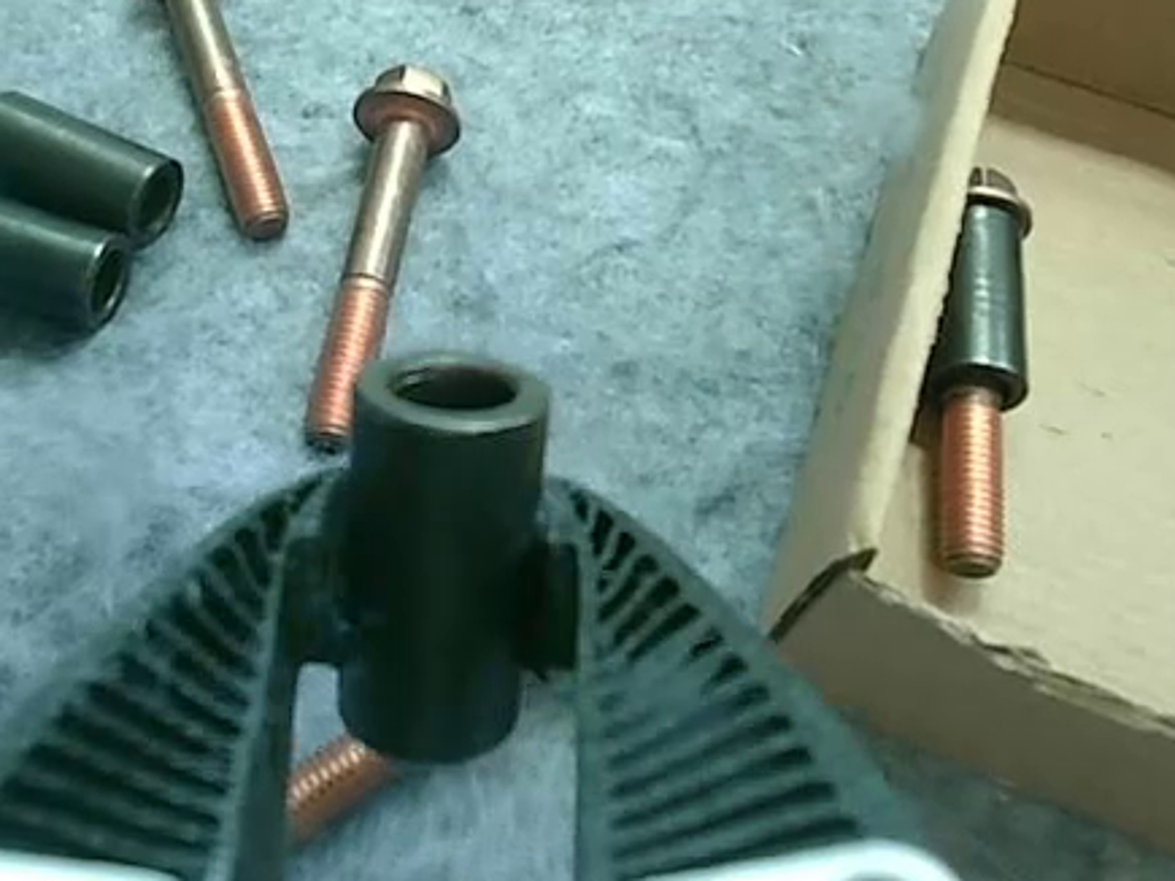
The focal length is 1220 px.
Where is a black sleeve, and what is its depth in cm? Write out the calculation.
Pixel: (452, 436)
Edges: (410, 759), (450, 358)
Apparent span = √((450 − 410)² + (759 − 358)²) = 403 px
Real span ≈ 3.9 cm
Distance from the camera = focal length × real span ÷ apparent span = 1220 × 3.9 ÷ 403 = 11.8 cm
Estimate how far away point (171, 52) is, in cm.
24.8
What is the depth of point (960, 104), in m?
0.19
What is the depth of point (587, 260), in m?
0.23
